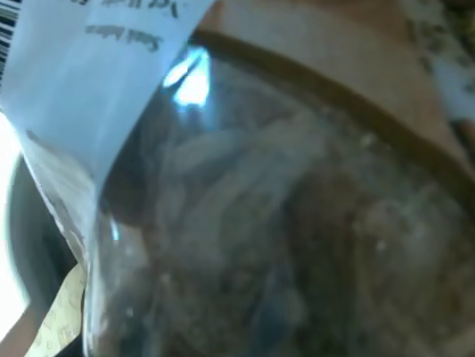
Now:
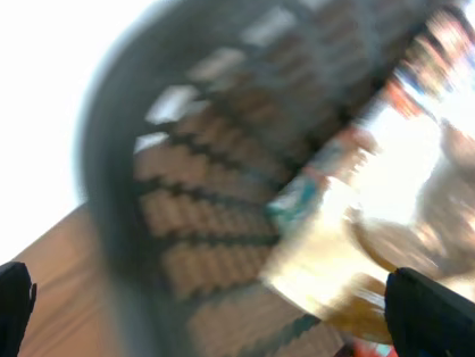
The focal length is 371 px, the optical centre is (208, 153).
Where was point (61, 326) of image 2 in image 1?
out of view
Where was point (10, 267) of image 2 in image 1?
on the gripper
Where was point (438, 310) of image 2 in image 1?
on the gripper
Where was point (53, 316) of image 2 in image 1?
out of view
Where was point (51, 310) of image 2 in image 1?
out of view
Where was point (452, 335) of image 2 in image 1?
on the gripper
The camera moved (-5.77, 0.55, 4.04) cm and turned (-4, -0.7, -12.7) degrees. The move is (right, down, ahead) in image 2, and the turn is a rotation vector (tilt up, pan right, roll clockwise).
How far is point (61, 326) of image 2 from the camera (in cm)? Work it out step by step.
In image 1: out of view, so can't triangulate
Estimated depth ≈ 51.4 cm
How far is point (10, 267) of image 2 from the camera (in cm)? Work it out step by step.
In image 1: it moves with the camera, so can't triangulate
Estimated depth ≈ 8.7 cm
